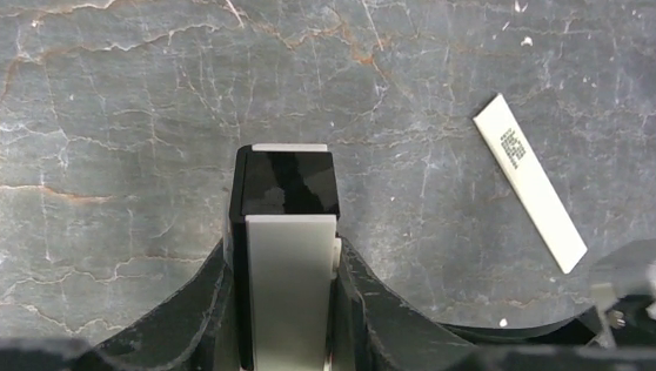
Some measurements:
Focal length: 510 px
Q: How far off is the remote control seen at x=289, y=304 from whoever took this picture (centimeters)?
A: 11.9
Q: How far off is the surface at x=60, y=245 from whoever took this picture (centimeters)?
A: 24.0
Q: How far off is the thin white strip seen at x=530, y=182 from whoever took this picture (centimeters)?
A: 37.5
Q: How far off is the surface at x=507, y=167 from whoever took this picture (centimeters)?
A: 36.2
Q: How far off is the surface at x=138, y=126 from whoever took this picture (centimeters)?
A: 25.3
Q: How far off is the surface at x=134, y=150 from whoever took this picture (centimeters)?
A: 25.3
